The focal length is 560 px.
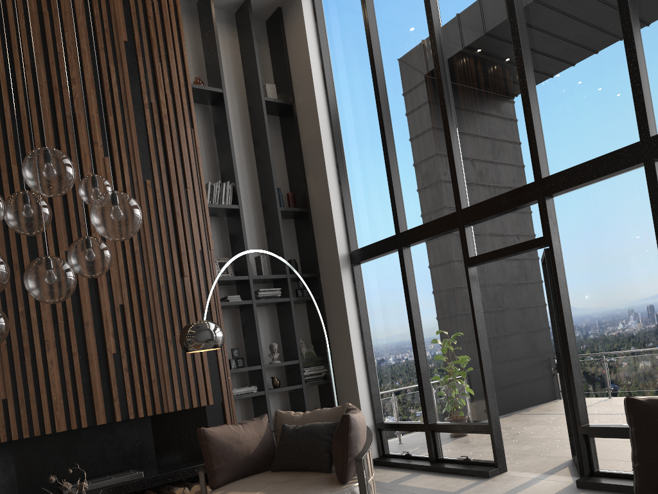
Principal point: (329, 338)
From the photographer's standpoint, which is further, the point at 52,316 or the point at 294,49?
the point at 294,49

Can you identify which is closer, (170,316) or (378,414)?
(170,316)

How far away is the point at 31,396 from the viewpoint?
484cm

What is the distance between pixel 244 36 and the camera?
693 centimetres

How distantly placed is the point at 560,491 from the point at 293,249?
426 centimetres

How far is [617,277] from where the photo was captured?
4.32m

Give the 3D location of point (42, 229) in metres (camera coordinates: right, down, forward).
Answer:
(-1.56, -0.59, 3.06)

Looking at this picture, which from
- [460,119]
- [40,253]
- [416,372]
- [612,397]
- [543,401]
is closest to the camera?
[612,397]

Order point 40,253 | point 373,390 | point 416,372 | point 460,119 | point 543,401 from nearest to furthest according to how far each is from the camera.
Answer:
point 40,253, point 460,119, point 416,372, point 373,390, point 543,401

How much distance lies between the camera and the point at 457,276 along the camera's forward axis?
18.3 ft

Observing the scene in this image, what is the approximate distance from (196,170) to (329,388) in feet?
9.70

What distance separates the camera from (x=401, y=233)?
599cm

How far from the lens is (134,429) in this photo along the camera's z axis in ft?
18.9

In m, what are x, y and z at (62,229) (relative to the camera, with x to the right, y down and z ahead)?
(-2.43, -1.00, 5.14)

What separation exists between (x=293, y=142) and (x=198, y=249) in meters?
2.16

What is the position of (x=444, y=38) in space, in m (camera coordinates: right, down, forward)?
(1.12, -2.89, 5.41)

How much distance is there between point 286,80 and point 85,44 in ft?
8.17

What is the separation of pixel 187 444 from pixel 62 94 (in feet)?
11.7

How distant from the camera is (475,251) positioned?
539 cm

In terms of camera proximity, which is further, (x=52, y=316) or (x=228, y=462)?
(x=52, y=316)

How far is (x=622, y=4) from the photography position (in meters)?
4.00

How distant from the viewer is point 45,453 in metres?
5.25

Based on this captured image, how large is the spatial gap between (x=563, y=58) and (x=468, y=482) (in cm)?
365
